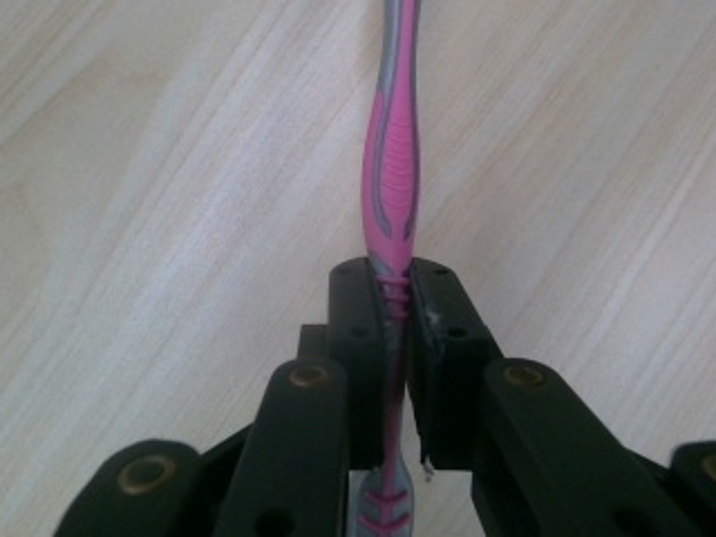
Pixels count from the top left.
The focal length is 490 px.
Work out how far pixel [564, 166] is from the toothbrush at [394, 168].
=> About 9.0 cm.
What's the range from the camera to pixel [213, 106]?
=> Maybe 14.9 cm.
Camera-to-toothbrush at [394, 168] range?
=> The toothbrush at [394, 168] sits about 9.5 cm away.
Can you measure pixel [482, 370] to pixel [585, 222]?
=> Around 10.5 cm, point to point.
